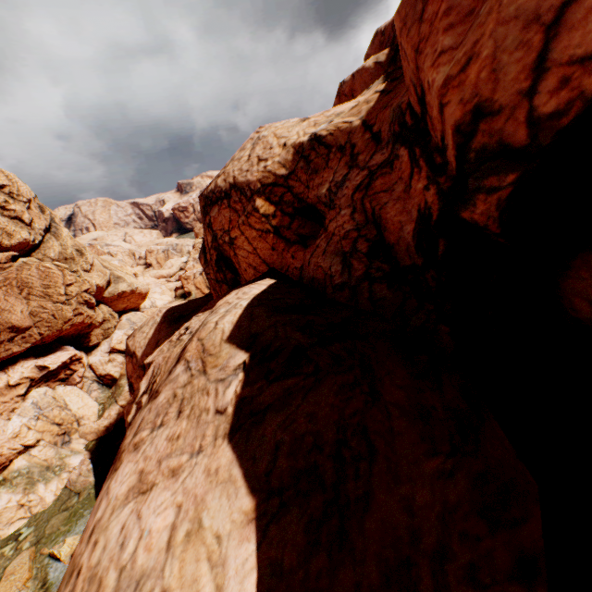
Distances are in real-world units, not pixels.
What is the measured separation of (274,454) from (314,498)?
41.7 inches

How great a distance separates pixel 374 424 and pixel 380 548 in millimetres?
1602

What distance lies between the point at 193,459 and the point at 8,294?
117 ft

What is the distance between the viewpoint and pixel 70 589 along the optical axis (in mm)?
5344

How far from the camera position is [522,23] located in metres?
4.10

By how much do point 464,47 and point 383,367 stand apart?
5621 mm

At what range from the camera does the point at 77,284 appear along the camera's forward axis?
116ft

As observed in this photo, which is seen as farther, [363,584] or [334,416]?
[334,416]

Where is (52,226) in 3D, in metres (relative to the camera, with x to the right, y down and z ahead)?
(-31.45, -9.01, 38.19)

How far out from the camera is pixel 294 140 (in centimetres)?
1176

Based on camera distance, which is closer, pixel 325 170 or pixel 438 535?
pixel 438 535

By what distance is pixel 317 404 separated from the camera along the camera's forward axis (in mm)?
5629

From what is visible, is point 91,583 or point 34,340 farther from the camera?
point 34,340

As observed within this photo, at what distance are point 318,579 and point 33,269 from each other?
40365mm

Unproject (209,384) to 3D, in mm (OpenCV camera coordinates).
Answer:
(-2186, 2232, 7480)

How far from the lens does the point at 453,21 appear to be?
493cm

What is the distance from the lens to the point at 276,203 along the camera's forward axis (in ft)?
39.4

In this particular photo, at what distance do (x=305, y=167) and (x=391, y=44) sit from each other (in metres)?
15.9

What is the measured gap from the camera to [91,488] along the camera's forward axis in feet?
87.4

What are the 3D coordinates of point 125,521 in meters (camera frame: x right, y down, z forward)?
(-3.35, 4.42, 5.81)

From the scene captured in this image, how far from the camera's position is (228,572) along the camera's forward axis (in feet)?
14.0

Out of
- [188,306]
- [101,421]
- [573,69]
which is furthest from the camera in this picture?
[101,421]

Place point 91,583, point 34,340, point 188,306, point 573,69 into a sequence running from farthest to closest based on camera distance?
1. point 34,340
2. point 188,306
3. point 91,583
4. point 573,69
